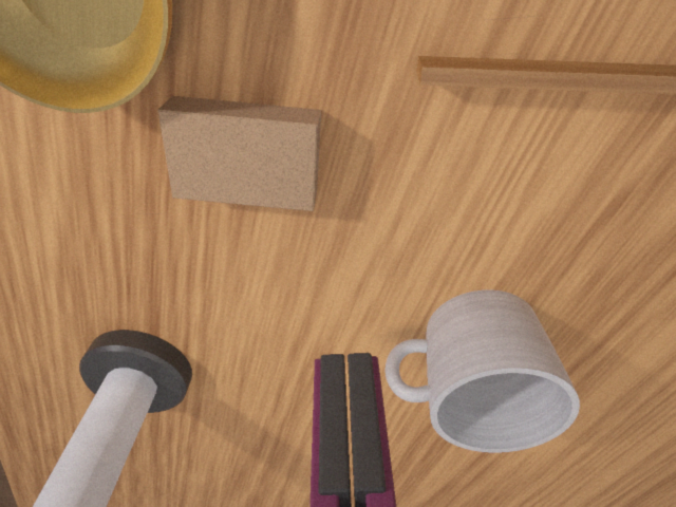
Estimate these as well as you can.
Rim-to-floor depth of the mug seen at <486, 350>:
6.9cm
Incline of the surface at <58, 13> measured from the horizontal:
0 deg
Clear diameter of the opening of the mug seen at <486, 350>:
8.3cm
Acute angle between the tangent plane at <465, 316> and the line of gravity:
4 deg
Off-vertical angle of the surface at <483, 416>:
3 deg
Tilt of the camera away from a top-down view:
37 deg
